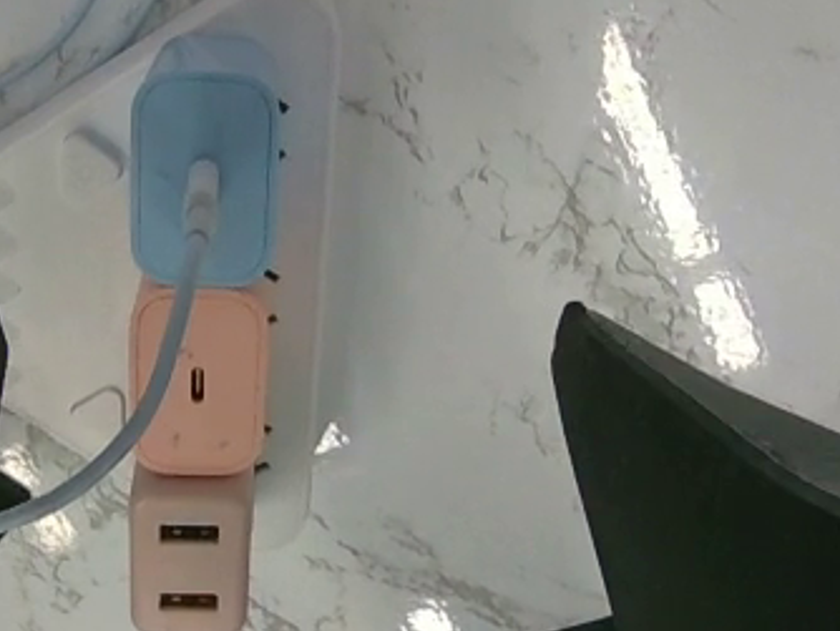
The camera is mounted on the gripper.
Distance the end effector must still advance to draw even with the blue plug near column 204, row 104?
1.9 in
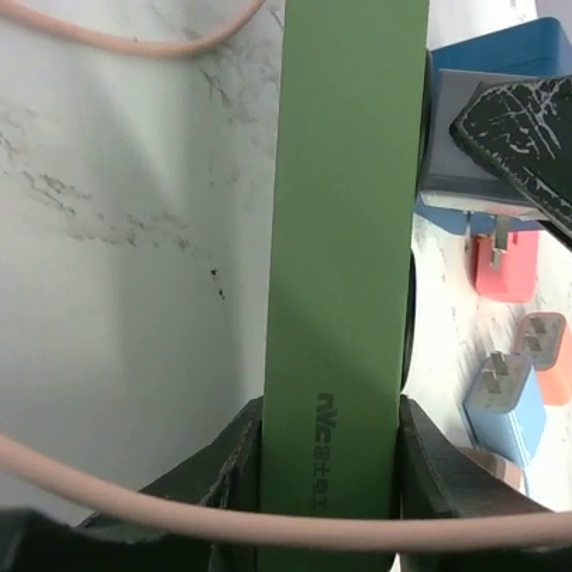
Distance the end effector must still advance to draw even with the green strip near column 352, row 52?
1.2 in
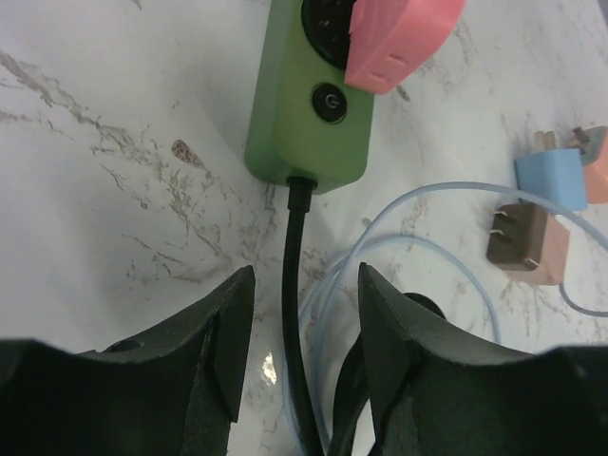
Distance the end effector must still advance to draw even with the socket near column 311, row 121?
1.8 in
